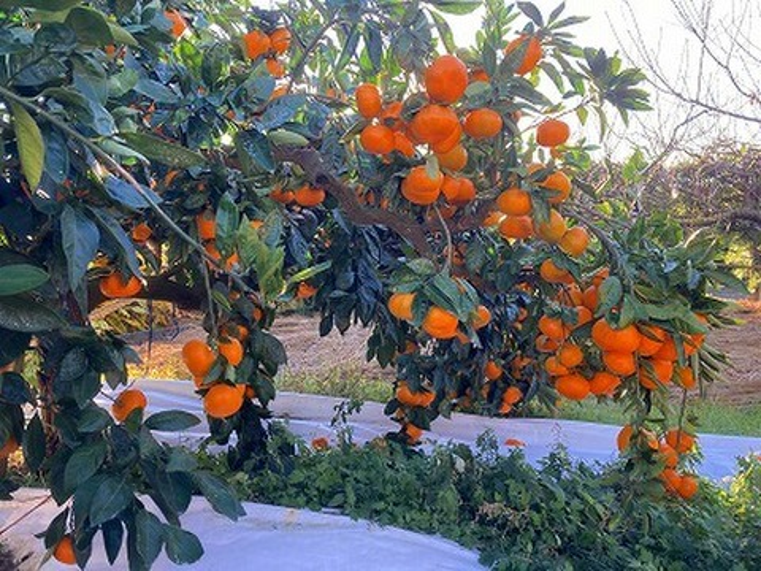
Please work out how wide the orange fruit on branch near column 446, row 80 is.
~0.07 meters.
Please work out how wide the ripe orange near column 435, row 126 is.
~0.07 meters.
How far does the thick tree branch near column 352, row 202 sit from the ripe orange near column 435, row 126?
~0.33 meters.
